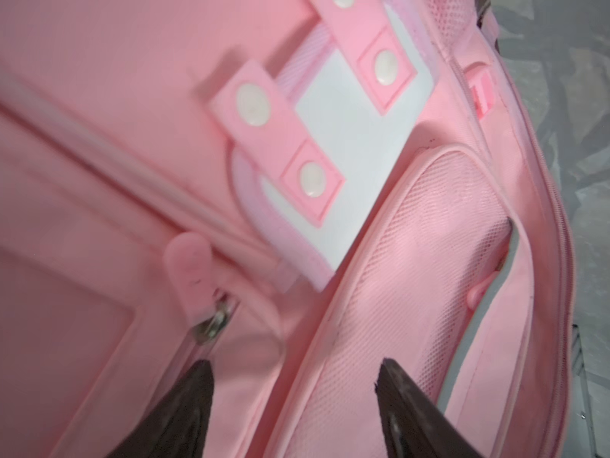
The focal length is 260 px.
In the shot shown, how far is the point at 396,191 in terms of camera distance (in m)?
0.12

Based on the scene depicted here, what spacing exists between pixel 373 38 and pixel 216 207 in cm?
8.7

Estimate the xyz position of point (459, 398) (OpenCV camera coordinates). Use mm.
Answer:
(88, 90, 151)

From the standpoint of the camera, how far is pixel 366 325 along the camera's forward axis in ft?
0.38

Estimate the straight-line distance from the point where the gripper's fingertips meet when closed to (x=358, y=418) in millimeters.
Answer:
46

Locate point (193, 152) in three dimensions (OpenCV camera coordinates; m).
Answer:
(-0.033, -0.021, 0.073)

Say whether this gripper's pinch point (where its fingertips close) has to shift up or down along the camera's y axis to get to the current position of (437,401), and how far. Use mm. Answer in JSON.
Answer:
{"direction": "down", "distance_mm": 38}

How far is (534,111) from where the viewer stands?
13.54 inches

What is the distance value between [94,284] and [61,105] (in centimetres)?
4.2

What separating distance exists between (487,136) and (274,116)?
168 millimetres

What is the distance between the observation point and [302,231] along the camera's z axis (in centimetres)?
9.4

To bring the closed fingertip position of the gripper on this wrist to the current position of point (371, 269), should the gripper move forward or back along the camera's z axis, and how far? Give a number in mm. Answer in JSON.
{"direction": "forward", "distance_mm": 19}

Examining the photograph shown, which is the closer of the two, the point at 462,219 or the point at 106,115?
the point at 106,115

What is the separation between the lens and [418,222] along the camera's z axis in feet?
0.42

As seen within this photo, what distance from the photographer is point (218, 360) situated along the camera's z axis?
0.280ft

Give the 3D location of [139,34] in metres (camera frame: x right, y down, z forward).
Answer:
(-0.043, -0.047, 0.064)

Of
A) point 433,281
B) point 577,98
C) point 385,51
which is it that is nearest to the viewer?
point 385,51

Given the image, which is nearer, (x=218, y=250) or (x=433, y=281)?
(x=218, y=250)

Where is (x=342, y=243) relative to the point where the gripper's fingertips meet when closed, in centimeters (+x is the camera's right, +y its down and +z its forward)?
(1.9, -4.5, 1.0)

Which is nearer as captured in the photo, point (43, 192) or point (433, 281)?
point (43, 192)

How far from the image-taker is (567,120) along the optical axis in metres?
0.33

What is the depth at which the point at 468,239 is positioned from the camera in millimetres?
155

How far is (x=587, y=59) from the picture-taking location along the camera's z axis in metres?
0.29

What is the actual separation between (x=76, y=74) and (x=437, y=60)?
146mm

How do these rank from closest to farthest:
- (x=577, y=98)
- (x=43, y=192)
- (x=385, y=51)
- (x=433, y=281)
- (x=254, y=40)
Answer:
(x=43, y=192) → (x=254, y=40) → (x=385, y=51) → (x=433, y=281) → (x=577, y=98)

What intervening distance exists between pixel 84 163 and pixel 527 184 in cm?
26.9
